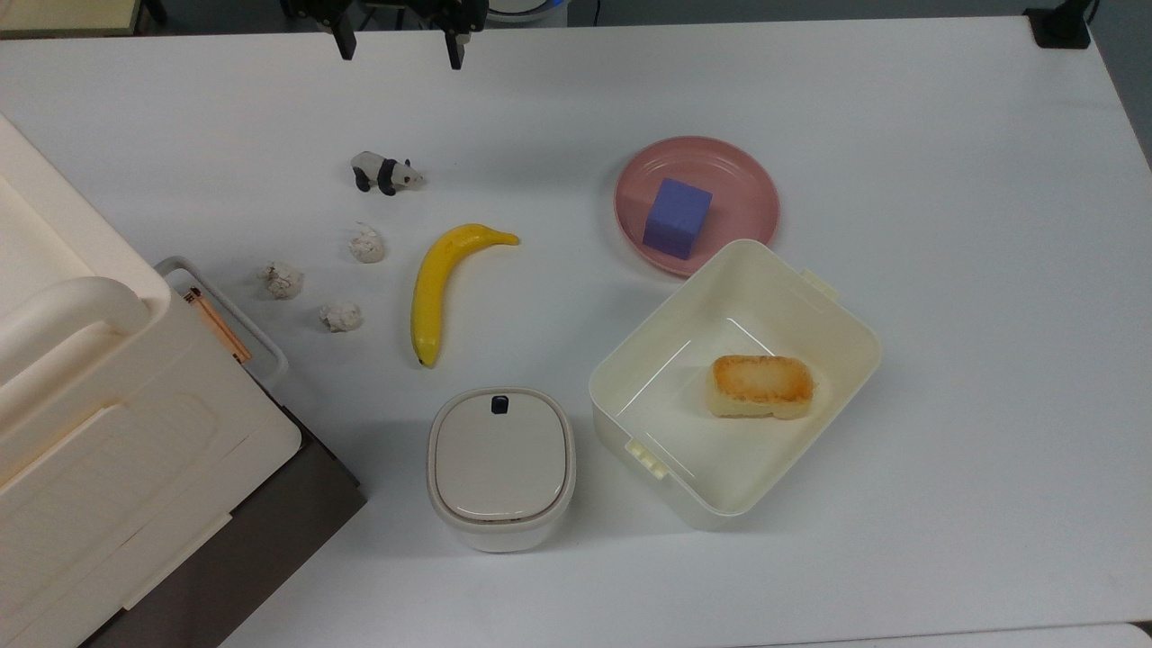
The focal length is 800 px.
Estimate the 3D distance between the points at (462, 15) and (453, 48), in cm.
3.9
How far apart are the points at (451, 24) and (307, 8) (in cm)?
11.3
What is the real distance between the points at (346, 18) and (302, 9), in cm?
3.8
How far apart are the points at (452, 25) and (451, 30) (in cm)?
0.4
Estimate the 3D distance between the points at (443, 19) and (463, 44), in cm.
3.6
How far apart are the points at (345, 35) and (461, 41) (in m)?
0.098
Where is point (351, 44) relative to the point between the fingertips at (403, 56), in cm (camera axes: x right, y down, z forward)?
-4.2, -0.8, -0.5
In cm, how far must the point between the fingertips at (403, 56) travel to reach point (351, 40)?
4.3
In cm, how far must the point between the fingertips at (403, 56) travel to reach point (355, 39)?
4.4
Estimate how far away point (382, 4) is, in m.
0.604
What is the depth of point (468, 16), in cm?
60.1
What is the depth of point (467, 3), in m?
0.590
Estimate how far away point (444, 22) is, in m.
0.611
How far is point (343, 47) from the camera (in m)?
0.652
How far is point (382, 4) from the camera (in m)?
0.604
